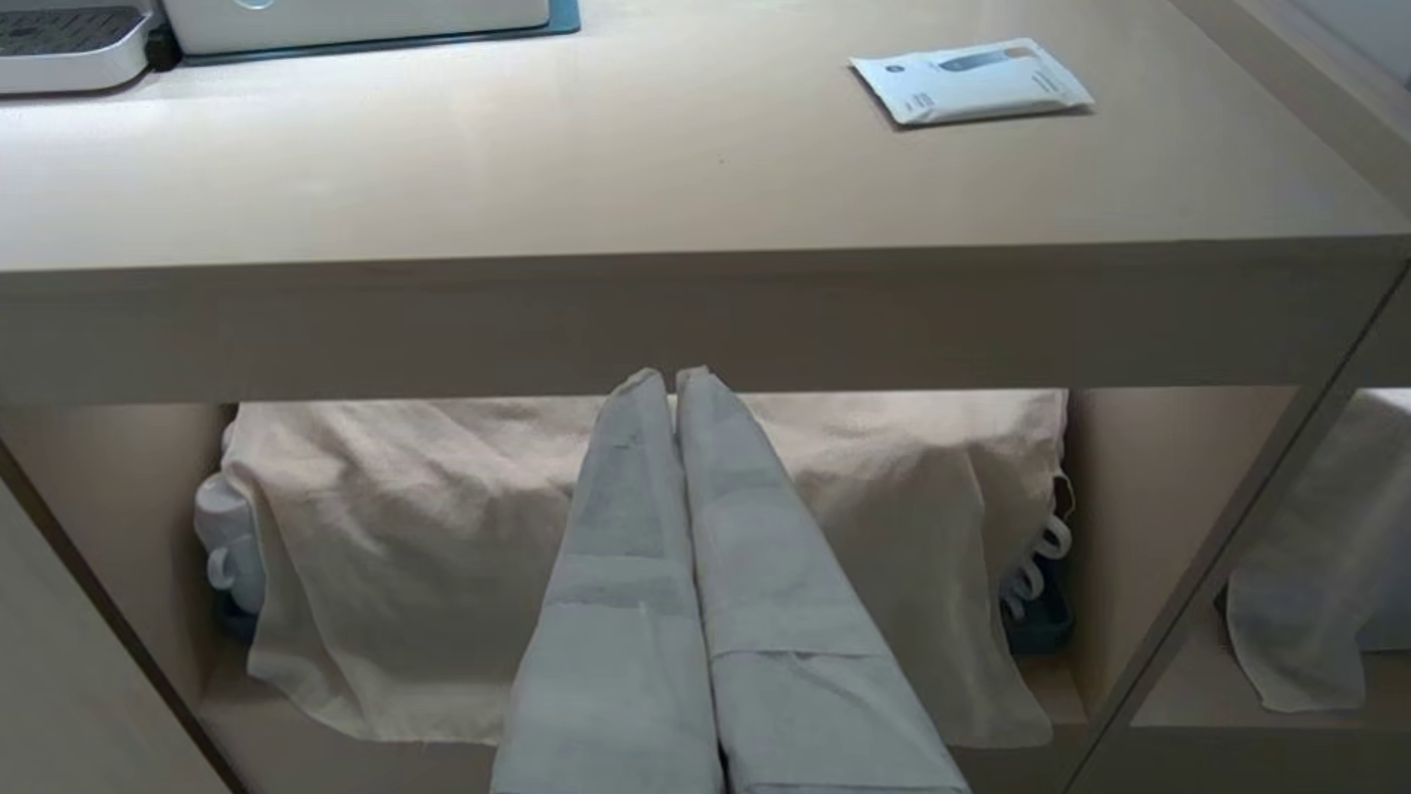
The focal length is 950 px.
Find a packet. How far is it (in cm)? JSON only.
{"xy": [1000, 79], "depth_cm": 58.1}
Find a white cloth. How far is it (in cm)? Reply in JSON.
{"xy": [1381, 566], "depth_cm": 76.1}
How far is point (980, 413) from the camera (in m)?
0.77
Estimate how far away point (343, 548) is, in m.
0.82
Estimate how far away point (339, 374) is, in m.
0.54
